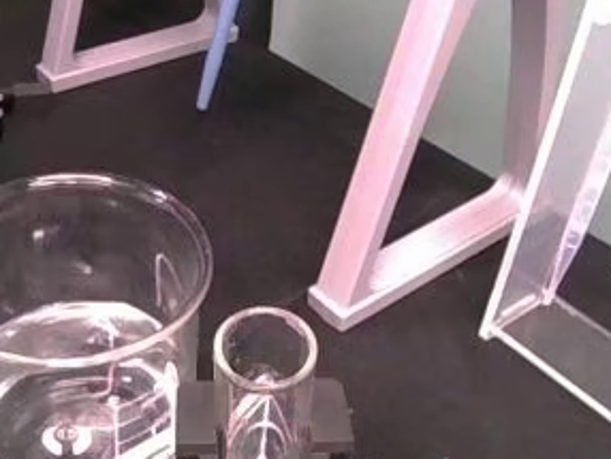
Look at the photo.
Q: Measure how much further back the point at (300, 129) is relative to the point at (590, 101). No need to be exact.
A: about 8 inches
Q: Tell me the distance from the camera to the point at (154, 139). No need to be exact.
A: about 21 inches
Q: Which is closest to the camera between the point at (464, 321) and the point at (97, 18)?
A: the point at (464, 321)
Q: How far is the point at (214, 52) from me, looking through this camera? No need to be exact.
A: about 17 inches
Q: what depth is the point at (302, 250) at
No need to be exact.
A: about 19 inches
